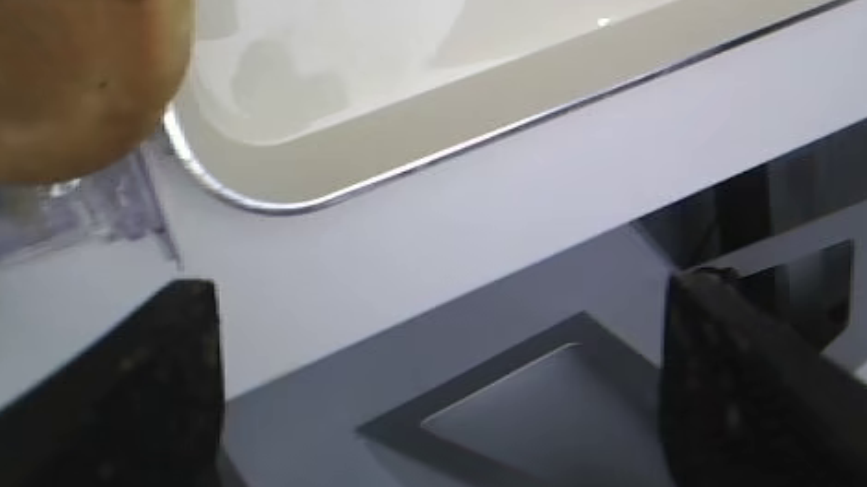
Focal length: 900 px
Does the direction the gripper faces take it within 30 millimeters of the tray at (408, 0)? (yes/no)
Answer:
Yes.
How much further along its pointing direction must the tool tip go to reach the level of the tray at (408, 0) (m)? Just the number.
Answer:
0.140
